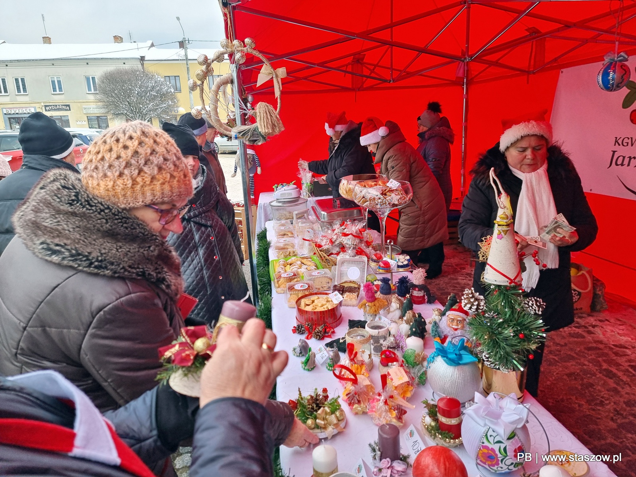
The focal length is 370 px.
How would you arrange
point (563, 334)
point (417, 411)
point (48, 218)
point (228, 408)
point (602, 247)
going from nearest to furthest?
point (228, 408), point (48, 218), point (417, 411), point (563, 334), point (602, 247)

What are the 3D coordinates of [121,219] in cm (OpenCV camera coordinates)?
(-54, -5, 102)

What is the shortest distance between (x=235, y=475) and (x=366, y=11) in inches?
196

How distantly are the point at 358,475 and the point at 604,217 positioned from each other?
4.39m

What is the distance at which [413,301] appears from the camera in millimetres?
2168

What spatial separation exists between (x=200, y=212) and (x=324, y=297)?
1022 millimetres

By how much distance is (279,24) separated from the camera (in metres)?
4.23

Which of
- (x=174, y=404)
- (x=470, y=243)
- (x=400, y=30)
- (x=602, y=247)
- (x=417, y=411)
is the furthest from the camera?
(x=400, y=30)

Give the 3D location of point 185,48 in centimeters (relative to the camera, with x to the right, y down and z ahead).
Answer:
(-702, -1002, 1961)

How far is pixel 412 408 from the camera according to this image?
133 cm

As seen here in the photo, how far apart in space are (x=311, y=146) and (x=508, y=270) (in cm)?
630

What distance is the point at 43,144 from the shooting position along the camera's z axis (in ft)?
8.61

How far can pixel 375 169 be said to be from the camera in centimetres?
475

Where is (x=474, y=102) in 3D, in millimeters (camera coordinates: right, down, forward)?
(2659, -2320, 6332)

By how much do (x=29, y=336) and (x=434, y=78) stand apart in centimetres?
640

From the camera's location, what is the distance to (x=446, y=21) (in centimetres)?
475

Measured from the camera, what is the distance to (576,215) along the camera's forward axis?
212 centimetres

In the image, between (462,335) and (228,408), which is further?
(462,335)

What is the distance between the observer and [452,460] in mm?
958

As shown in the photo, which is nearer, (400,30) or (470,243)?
(470,243)

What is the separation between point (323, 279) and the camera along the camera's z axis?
242 centimetres

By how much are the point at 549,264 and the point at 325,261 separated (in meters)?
1.40

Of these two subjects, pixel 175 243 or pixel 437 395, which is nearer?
pixel 437 395
